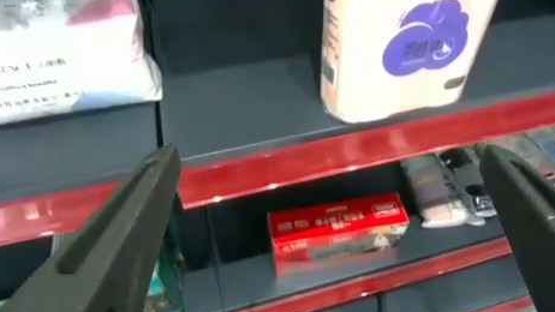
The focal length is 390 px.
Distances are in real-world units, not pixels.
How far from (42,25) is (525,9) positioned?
586 millimetres

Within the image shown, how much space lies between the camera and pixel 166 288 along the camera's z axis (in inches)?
22.43

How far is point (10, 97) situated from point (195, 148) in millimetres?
172

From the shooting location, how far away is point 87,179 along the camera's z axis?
0.361 metres

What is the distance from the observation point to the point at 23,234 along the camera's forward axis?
363 mm

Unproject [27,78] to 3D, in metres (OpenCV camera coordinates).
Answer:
(-0.222, -0.069, 0.367)

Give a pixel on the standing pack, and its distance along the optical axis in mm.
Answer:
(412, 29), 335 mm

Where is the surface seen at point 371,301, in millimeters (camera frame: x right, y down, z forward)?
(262, 403, 1047)

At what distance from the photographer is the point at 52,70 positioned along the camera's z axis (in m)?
0.367

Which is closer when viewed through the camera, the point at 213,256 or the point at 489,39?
the point at 489,39

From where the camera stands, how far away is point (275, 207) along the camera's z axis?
80.0 cm

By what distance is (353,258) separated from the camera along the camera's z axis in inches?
28.55

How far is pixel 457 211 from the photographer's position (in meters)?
0.769

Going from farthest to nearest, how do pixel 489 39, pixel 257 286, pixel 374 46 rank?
pixel 257 286 → pixel 489 39 → pixel 374 46

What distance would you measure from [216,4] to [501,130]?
0.406m

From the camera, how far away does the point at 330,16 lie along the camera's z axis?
34.6 centimetres

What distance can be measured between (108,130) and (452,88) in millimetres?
352

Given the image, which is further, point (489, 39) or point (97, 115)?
point (489, 39)
